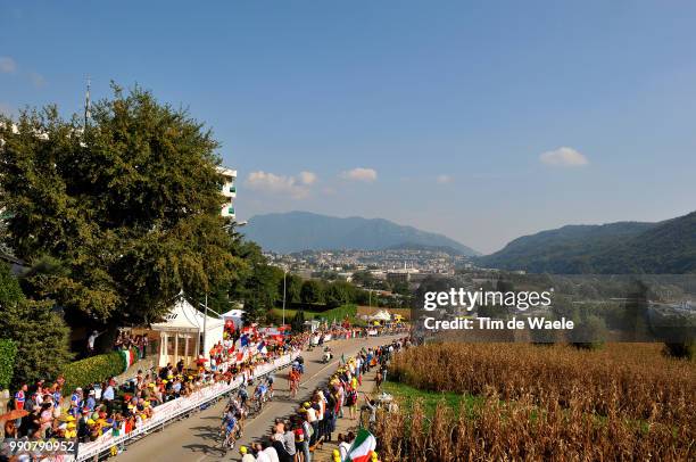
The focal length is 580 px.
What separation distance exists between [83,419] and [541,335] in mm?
24350

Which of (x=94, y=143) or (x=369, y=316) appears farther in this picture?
(x=369, y=316)

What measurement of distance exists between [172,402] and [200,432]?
1632 mm

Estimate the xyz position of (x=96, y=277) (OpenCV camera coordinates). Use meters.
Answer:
(-9.82, 1.79, 22.56)

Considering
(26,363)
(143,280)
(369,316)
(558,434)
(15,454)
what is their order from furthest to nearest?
1. (369,316)
2. (143,280)
3. (26,363)
4. (558,434)
5. (15,454)

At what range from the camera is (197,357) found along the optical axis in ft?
96.2

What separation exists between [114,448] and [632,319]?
23.3 m

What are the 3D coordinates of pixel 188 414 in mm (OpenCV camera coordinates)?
(-5463, 6280, 19797)

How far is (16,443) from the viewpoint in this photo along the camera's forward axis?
37.6ft

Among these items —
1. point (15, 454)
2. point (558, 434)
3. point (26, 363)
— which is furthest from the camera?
point (26, 363)

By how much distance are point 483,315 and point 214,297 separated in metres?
29.0

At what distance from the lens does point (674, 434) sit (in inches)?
623

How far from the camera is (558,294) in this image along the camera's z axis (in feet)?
86.9

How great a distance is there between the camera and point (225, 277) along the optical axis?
27.9 meters

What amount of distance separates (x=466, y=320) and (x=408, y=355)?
15.6 ft

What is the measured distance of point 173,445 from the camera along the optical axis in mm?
16203

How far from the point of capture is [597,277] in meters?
26.7

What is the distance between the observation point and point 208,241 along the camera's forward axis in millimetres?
26891

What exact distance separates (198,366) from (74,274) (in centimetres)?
645

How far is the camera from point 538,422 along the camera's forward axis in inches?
605

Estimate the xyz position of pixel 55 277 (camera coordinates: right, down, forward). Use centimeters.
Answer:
(-1102, 173, 2178)

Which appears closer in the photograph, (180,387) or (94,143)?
(180,387)

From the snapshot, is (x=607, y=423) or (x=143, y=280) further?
(x=143, y=280)
